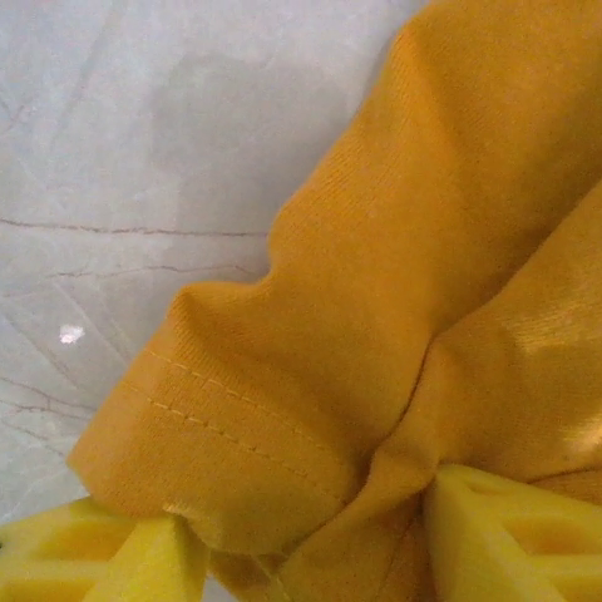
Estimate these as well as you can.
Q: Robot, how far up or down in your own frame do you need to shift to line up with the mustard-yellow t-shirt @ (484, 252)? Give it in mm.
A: Up: 44 millimeters.
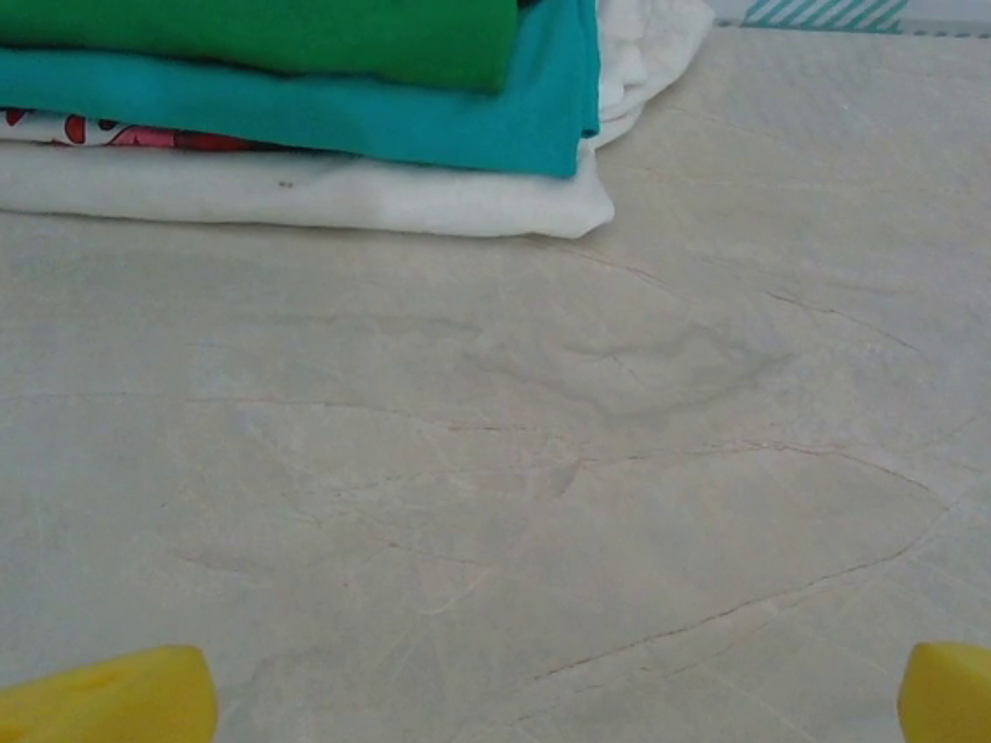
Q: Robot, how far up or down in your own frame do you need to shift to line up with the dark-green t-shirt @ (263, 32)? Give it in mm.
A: Up: 88 millimeters.
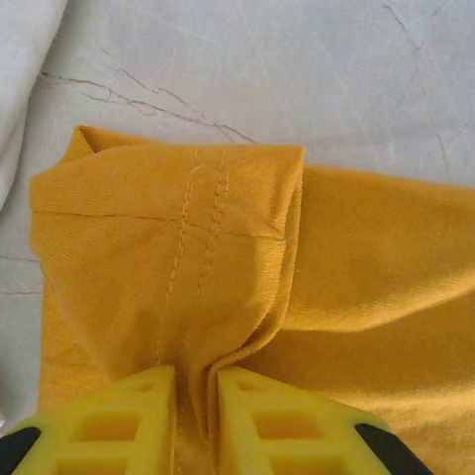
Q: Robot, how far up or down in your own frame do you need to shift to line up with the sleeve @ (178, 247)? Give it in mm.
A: Up: 35 millimeters.
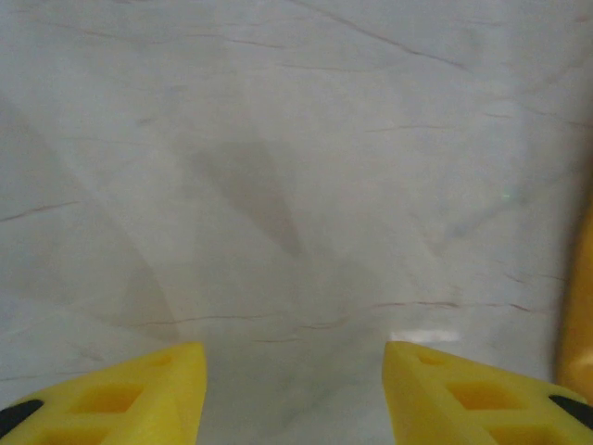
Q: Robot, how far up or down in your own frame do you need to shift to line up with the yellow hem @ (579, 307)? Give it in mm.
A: Up: 4 millimeters.
